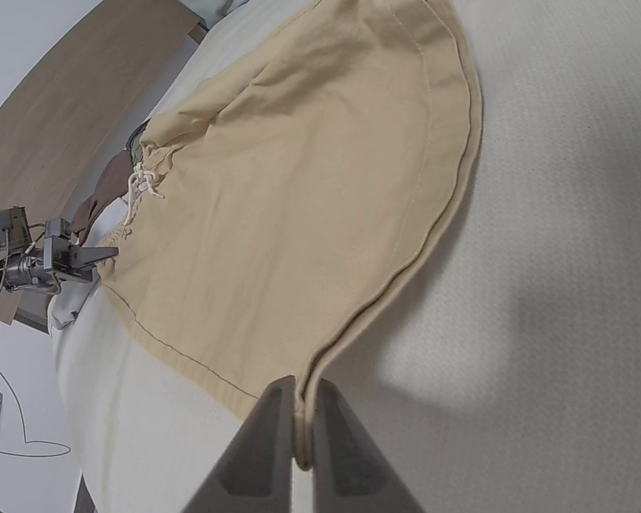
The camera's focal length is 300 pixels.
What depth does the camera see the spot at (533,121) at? 97 mm.
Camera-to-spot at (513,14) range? 117 mm.
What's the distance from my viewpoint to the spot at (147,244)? 301 mm.
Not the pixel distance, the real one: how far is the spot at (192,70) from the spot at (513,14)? 957 mm.
